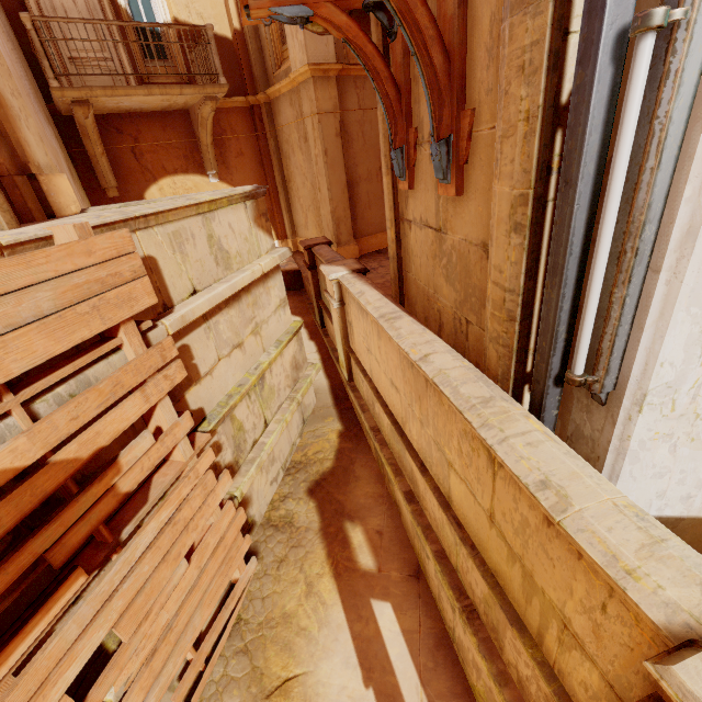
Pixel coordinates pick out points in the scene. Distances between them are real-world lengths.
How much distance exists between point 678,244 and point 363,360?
3.57m

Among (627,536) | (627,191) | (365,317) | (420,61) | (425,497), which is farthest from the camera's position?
(365,317)

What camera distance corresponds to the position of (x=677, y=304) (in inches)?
60.0

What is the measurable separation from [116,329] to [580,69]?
310 cm

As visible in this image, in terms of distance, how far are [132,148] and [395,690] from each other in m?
12.3

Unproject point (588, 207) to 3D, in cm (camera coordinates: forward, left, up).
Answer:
(154, -104, 63)

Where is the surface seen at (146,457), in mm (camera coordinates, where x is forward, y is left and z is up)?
(2820, 1644, -859)

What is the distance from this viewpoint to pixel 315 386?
7203 millimetres

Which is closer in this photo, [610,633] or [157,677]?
[610,633]

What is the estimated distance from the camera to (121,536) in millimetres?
2648

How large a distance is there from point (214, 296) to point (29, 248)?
1.64m

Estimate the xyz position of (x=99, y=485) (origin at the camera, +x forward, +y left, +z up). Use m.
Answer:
(2.44, 1.75, -0.93)

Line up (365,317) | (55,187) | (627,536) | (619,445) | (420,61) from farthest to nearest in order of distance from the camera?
(55,187), (365,317), (420,61), (619,445), (627,536)

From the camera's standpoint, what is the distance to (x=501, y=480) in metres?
1.93

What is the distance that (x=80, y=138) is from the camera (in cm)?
873

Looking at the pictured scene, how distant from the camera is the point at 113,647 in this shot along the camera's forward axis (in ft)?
9.20

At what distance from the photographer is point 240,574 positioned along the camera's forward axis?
415cm

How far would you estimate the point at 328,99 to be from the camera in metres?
8.56

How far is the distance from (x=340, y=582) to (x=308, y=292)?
7054 millimetres

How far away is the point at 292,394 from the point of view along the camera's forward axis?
575 cm

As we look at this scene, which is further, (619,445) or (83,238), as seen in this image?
(83,238)

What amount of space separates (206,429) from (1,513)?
188 cm

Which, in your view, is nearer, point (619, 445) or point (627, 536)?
point (627, 536)
